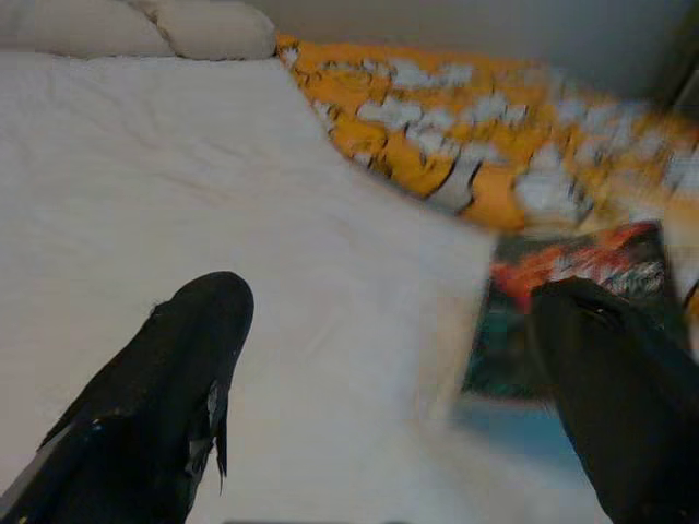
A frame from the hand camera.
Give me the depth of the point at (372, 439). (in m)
It's about 0.348 metres away.
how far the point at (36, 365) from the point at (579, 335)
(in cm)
Best guess: 41.0 centimetres.
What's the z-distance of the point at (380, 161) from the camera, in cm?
Maybe 66.2 centimetres.
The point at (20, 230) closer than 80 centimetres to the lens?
yes
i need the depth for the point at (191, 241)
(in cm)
Close to 50.9 centimetres.
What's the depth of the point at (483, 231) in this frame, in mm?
Roughly 600 millimetres from the viewpoint.
